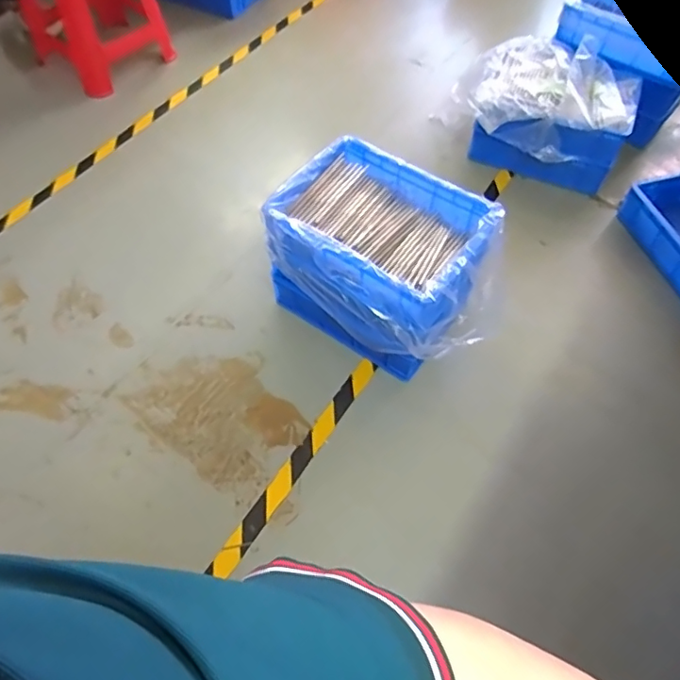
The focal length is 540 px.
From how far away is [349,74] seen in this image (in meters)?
1.781

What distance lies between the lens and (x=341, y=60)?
5.932 ft

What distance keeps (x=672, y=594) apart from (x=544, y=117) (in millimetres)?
1108

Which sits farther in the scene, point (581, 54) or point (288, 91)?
point (288, 91)

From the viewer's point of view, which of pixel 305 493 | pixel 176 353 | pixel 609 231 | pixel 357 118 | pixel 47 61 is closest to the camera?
pixel 305 493

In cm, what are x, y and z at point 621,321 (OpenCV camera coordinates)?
(69.2, -4.6, 133.8)

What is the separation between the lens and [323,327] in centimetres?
126.3

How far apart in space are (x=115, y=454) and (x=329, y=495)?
456 millimetres

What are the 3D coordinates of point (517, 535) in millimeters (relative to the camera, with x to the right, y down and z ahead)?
(353, 389, 1085)

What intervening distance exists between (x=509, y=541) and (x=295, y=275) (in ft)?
2.275

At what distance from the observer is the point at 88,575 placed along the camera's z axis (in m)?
0.163

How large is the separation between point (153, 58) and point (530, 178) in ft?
4.198

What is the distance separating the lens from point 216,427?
1.179 m

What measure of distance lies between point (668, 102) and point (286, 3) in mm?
1316

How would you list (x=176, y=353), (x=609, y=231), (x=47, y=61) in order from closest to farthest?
(x=176, y=353) → (x=609, y=231) → (x=47, y=61)

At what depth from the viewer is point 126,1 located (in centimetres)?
166.9

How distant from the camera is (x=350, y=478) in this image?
3.840 feet

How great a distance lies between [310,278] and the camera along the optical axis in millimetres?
1136

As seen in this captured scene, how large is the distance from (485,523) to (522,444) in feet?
0.591

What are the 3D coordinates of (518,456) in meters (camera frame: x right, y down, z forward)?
(0.368, 0.240, 1.123)

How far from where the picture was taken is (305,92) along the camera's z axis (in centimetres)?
175.3

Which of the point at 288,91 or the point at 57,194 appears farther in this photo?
the point at 288,91

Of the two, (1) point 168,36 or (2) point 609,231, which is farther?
(1) point 168,36
